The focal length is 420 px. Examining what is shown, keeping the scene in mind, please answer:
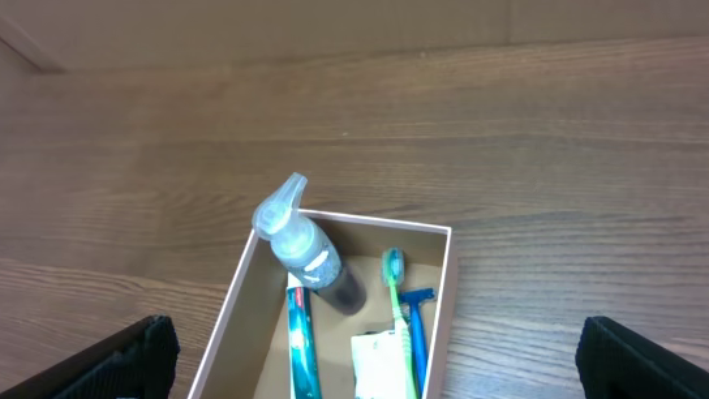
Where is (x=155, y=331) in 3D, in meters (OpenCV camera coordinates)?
(-0.042, 0.028, 0.092)

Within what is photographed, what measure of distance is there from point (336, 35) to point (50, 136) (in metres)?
0.537

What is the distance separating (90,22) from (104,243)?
0.374 m

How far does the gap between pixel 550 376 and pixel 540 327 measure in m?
0.042

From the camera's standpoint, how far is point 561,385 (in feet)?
1.199

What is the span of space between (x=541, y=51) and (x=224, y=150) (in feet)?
1.511

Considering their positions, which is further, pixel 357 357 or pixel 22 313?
pixel 22 313

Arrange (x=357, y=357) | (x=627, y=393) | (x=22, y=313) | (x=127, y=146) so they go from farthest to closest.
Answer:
(x=127, y=146)
(x=22, y=313)
(x=357, y=357)
(x=627, y=393)

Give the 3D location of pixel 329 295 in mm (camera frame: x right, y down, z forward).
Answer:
(-23, 88, 392)

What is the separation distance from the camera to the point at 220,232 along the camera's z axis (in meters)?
0.545

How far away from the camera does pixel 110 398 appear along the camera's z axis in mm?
78

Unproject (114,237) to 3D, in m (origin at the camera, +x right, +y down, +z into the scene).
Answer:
(-0.328, 0.052, 0.589)

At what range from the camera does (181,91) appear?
71.2 centimetres

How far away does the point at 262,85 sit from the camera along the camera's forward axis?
2.182 ft

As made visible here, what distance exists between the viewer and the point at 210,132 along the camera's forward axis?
25.29 inches

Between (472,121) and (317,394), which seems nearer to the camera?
(317,394)

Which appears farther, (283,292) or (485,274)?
(283,292)

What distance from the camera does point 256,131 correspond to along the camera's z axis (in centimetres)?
61.9

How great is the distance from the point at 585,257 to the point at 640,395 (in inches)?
15.08

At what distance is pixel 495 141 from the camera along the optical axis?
1.646 feet

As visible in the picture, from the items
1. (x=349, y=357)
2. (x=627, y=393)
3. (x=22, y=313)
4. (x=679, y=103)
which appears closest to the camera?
(x=627, y=393)

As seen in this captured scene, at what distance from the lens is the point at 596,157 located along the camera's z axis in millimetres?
457
